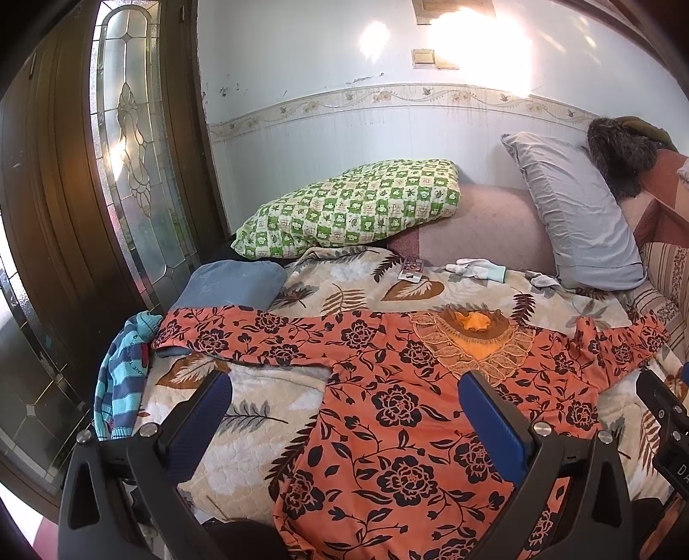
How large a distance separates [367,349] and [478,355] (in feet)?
0.687

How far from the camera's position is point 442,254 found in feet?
2.419

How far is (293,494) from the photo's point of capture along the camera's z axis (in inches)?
9.73

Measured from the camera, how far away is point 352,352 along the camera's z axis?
1.520 feet

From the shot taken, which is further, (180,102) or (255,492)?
(180,102)

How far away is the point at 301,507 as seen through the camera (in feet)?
0.764

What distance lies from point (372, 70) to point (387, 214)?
64.6 cm

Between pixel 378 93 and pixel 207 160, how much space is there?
819 millimetres

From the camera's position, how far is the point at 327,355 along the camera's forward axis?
0.463 metres

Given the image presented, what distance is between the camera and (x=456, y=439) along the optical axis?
0.284 m

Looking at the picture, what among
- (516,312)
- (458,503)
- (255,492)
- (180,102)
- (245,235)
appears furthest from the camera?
(180,102)

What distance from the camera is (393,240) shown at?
0.794m

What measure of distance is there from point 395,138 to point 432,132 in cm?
14.5

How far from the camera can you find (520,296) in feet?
1.880

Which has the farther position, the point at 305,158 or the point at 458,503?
the point at 305,158

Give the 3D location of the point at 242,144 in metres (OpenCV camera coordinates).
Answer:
(-0.485, -0.658, 1.093)

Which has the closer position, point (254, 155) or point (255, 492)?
point (255, 492)

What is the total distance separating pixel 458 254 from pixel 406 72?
2.363ft

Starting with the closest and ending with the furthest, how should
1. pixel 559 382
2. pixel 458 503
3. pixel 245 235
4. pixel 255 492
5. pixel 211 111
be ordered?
pixel 458 503, pixel 255 492, pixel 559 382, pixel 245 235, pixel 211 111

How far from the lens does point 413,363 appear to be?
0.435m

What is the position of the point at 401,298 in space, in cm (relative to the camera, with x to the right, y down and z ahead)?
(13.5, 4.3, 62.1)

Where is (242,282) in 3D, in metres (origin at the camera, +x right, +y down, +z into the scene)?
(-0.249, 0.004, 0.618)

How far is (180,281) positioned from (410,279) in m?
0.956
